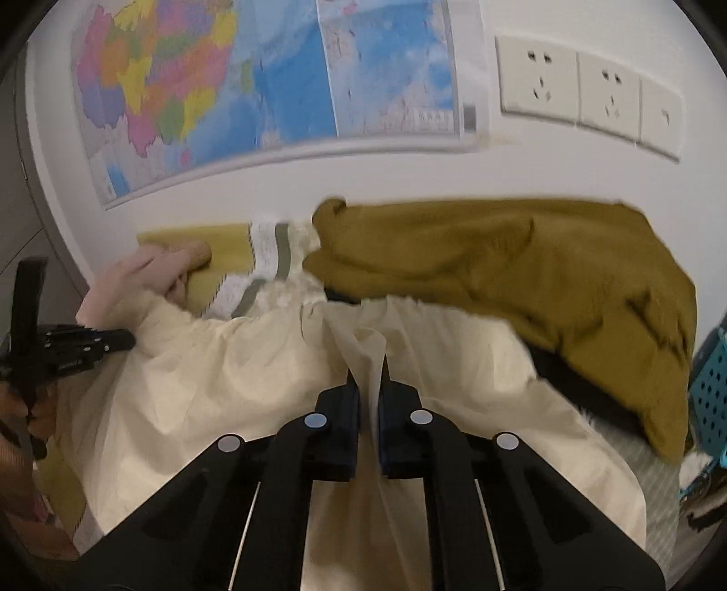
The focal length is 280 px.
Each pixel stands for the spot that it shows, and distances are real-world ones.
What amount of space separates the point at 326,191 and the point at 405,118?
0.393ft

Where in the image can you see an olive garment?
(523, 273)

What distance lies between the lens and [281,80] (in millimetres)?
211

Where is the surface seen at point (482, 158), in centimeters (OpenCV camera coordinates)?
(10.3, -12.4, 21.3)

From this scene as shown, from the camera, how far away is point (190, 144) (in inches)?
11.62

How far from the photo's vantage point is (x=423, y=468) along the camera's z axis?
6.2 centimetres

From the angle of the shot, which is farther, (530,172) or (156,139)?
(156,139)

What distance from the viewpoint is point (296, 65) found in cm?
19.6

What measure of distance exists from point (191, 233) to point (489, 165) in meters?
0.447

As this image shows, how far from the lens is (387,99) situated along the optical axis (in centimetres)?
20.4

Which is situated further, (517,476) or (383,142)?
(383,142)

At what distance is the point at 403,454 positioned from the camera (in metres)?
0.065

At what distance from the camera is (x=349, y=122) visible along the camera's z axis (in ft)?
0.752

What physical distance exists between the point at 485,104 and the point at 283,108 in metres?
0.196

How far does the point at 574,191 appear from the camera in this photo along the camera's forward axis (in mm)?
192

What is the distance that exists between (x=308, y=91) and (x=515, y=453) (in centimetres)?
30.3

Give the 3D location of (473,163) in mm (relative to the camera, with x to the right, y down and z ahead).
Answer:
(96, -121, 219)

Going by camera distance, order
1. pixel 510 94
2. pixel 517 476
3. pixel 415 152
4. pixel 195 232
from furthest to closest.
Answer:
pixel 195 232, pixel 415 152, pixel 510 94, pixel 517 476

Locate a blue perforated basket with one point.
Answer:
(714, 387)

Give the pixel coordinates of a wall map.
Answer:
(227,91)
